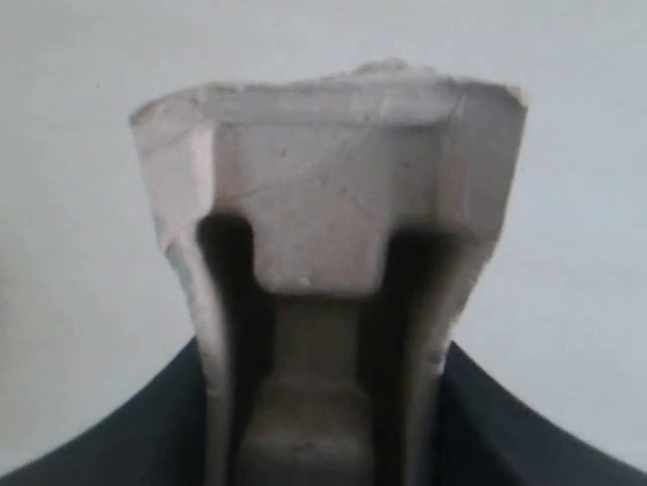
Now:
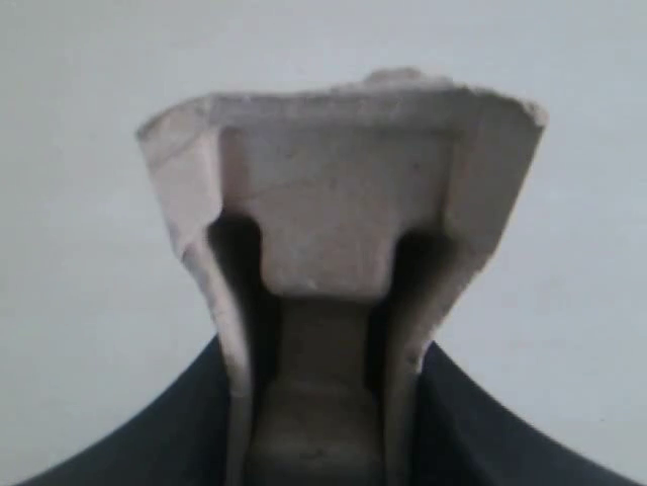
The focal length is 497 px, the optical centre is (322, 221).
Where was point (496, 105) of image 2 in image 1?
moved
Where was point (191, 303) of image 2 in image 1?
hidden
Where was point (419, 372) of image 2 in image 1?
on the gripper
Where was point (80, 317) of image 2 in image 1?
hidden
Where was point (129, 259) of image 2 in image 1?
hidden
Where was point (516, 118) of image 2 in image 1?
moved
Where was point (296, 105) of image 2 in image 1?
moved
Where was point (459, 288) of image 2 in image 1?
moved
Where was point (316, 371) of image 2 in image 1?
moved
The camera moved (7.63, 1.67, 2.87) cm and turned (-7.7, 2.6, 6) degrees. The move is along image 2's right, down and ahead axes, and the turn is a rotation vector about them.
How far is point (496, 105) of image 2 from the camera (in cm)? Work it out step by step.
Match in image 1: it moved, so can't triangulate
Depth ≈ 8.8 cm
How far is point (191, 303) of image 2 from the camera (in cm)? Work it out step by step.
Match in image 1: hidden, so can't triangulate
Depth ≈ 32.0 cm
